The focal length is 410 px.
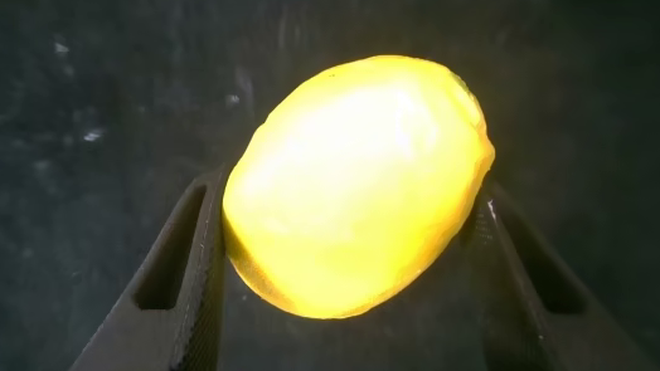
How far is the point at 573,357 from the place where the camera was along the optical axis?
0.078 meters

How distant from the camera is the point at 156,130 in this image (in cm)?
16.3

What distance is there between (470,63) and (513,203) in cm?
5.7

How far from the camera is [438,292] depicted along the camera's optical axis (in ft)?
0.539

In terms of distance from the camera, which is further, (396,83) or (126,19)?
(126,19)

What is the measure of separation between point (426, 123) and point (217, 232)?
60 mm

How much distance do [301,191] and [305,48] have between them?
70 mm

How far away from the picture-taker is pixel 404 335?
170mm

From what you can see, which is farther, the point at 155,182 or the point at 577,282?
the point at 155,182

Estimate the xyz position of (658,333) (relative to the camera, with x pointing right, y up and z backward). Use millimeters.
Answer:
(124, -56, -156)

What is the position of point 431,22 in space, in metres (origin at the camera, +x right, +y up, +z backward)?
(0.035, 0.056, -0.143)

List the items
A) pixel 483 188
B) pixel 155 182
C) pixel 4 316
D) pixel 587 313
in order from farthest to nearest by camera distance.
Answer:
pixel 4 316 → pixel 155 182 → pixel 483 188 → pixel 587 313

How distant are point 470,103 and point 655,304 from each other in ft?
0.381

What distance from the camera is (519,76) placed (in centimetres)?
14.4

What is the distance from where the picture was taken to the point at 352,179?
0.099 meters

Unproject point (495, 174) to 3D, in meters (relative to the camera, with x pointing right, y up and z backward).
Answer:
(0.060, 0.004, -0.152)

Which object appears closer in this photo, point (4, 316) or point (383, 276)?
point (383, 276)

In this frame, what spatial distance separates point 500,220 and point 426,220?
2.1cm

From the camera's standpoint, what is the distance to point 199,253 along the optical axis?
0.098 meters

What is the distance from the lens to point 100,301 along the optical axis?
18.4cm

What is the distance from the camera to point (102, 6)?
0.507 feet

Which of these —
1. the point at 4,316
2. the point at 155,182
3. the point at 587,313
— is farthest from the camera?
the point at 4,316

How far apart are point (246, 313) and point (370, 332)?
55 millimetres
